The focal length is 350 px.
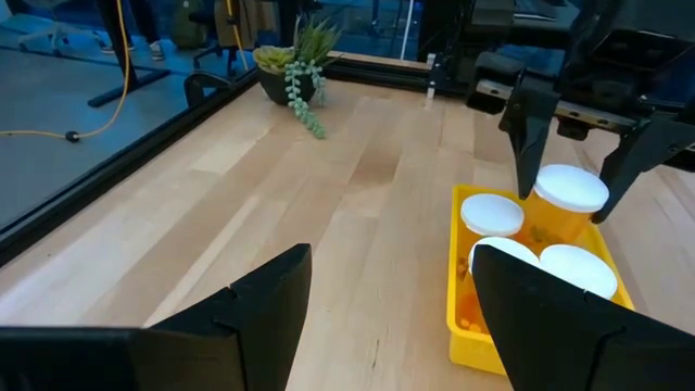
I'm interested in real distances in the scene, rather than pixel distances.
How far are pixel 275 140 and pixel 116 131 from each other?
7.352 feet

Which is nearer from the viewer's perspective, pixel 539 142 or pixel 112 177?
pixel 539 142

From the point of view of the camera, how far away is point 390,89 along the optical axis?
654 mm

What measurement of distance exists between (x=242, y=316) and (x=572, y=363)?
0.060 metres

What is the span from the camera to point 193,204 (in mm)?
368

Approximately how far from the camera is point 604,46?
9.11 inches

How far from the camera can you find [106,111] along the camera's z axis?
2.442 m

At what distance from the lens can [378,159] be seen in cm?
45.8

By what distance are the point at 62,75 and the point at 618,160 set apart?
3.868m

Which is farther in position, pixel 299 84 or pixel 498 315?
pixel 299 84

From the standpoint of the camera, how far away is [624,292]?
231mm

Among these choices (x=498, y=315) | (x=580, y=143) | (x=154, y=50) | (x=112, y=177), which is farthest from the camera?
(x=154, y=50)

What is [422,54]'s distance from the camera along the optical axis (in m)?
0.976

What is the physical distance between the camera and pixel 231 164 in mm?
432

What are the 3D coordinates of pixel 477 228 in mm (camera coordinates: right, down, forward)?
(95, 22, 265)

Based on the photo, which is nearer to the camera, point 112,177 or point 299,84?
point 112,177

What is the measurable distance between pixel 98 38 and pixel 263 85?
150.04 inches

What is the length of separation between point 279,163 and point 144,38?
370.8cm

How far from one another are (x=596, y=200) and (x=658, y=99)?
0.563 meters

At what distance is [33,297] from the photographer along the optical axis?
0.891 ft

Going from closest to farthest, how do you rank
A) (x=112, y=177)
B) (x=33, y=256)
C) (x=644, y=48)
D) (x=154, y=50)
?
(x=644, y=48) → (x=33, y=256) → (x=112, y=177) → (x=154, y=50)

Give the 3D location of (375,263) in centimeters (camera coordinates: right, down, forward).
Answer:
(2.2, 5.8, 31.8)

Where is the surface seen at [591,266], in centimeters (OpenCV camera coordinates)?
(16.3, 4.6, 23.7)
